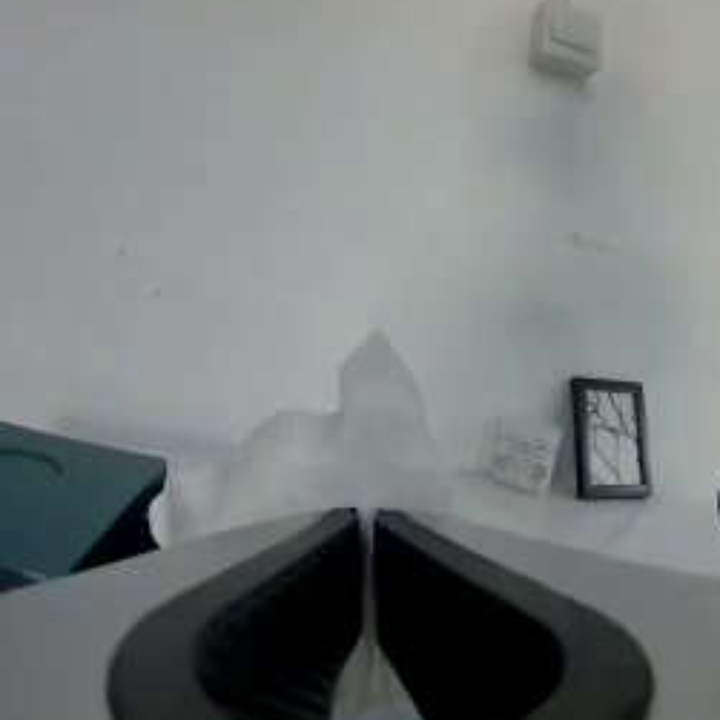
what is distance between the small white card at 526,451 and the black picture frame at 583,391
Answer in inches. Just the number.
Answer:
4.7
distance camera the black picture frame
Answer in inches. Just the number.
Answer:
20.5
